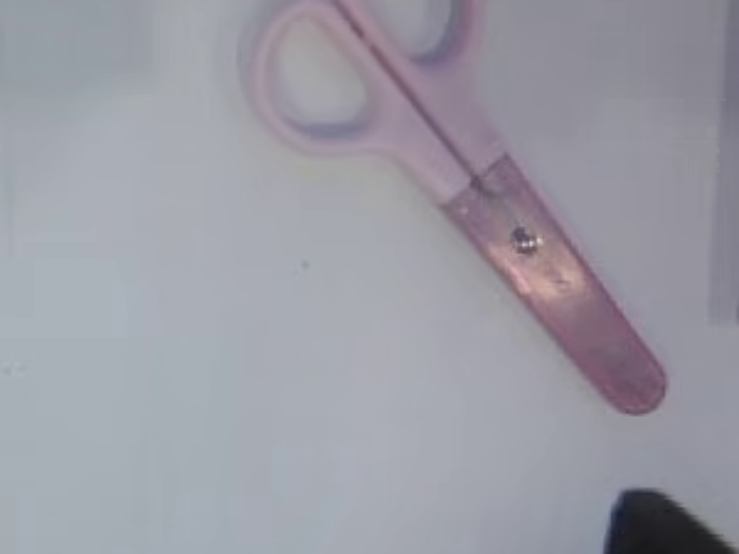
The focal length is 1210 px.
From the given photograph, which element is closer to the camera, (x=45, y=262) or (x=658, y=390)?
(x=45, y=262)

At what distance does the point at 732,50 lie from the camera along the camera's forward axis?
27.0 cm

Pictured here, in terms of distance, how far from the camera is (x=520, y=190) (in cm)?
26.4

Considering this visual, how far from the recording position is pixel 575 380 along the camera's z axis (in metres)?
0.28

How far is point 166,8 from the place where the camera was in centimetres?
24.2

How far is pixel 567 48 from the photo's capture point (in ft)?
0.86

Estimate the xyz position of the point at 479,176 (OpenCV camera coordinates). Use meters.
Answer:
(0.023, -0.022, 0.261)

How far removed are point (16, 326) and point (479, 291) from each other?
10.0 cm

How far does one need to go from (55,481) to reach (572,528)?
0.12 metres

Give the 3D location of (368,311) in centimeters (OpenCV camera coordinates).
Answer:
(0.0, 0.7, 26.4)

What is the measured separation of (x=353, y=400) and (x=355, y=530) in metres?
0.03

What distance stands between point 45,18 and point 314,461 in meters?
0.11

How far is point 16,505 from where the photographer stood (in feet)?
0.84

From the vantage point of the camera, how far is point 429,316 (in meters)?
0.27

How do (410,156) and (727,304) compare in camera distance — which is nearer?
(410,156)

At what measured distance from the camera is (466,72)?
0.843ft

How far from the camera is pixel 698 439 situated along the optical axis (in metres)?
0.29

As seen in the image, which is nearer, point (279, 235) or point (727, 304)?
point (279, 235)

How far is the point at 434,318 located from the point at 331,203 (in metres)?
0.04

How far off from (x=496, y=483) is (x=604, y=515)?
0.03 meters

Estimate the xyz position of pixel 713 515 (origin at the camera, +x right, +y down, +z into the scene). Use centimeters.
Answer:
(8.0, 5.6, 29.3)
